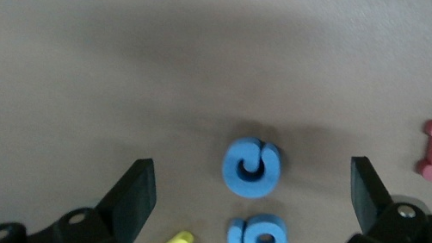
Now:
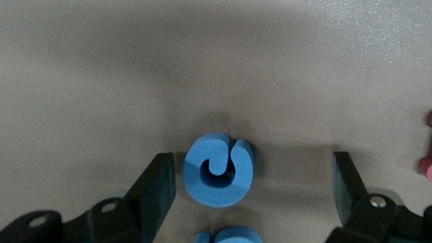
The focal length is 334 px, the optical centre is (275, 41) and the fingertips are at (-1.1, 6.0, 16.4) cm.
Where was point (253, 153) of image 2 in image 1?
[279, 155]
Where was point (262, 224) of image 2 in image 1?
[286, 213]
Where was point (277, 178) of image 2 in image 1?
[298, 175]
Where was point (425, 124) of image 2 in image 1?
[422, 132]
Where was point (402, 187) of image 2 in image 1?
[403, 184]
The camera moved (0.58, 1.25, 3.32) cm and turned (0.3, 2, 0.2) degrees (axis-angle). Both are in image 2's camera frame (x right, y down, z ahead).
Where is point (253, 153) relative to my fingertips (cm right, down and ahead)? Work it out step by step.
Match in image 1: (279, 155)
Lens distortion: small
Corrected for the turn = (279, 155) rotated by (-0.3, -2, -0.2) degrees = (268, 157)
Parallax in x = 268 − 253 = 15 px
Pixels from centre = 268 − 275 = -7 px
Depth = (focal length × move right − pixels from centre × move ahead) ÷ parallax = (334 × 0.58 − (-7) × 3.32) ÷ 15 = (193.72 − (-23.24)) ÷ 15 = 216.96 ÷ 15 = 14.5 cm
Right of the camera = (x − centre x) × depth ÷ focal length = (253 − 275) × 14.5 ÷ 334 = -1.0 cm
Down from the camera = (y − centre y) × depth ÷ focal length = (153 − 41) × 14.5 ÷ 334 = 4.9 cm
Offset = (right, down, depth) − fingertips = (-1.0, 4.9, 14.5) − (-1.1, 6.0, 16.4) = (0.1, -1.1, -1.9) cm
If I closed now, would that point be between the fingertips? maybe
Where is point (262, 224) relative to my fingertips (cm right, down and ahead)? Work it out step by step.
Match in image 1: (286, 213)
Lens distortion: small
Corrected for the turn = (286, 213) rotated by (-0.3, -2, -0.2) degrees = (275, 215)
Parallax in x = 275 − 262 = 13 px
Pixels from centre = 275 − 275 = 0 px
Depth = (focal length × move right − pixels from centre × move ahead) ÷ parallax = (334 × 0.58 − 0 × 3.32) ÷ 13 = (193.72 − 0) ÷ 13 = 193.72 ÷ 13 = 14.9 cm
Right of the camera = (x − centre x) × depth ÷ focal length = (262 − 275) × 14.9 ÷ 334 = -0.6 cm
Down from the camera = (y − centre y) × depth ÷ focal length = (224 − 41) × 14.9 ÷ 334 = 8.2 cm
Offset = (right, down, depth) − fingertips = (-0.6, 8.2, 14.9) − (-1.1, 6.0, 16.4) = (0.5, 2.2, -1.5) cm
If I closed now, would that point be between the fingertips? no
